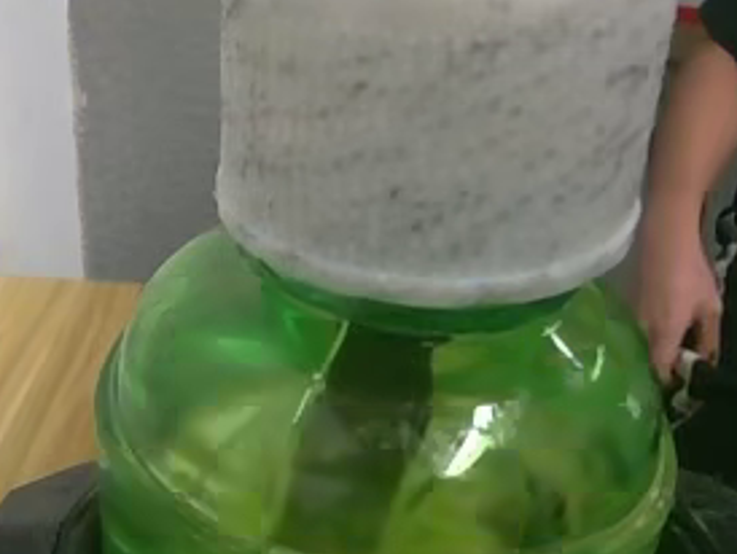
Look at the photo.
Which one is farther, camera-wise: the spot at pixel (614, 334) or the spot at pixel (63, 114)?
the spot at pixel (63, 114)

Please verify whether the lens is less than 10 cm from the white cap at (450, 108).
yes

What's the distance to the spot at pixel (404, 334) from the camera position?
roughly 6.3 cm

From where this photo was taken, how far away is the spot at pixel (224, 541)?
roughly 6.6 cm

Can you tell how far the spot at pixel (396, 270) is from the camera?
roughly 6.0 cm

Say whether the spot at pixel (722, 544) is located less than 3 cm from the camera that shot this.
no

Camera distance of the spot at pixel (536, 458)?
roughly 6.6 cm

